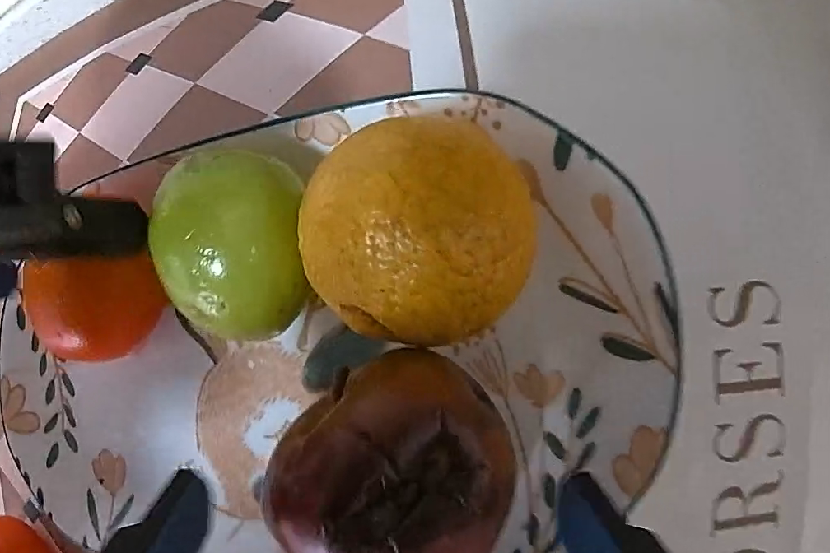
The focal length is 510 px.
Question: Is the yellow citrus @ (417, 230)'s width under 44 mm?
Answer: No.

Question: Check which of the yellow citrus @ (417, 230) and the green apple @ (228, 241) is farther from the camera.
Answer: The green apple.

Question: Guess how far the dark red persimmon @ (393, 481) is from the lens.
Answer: Roughly 101 mm from the viewpoint.

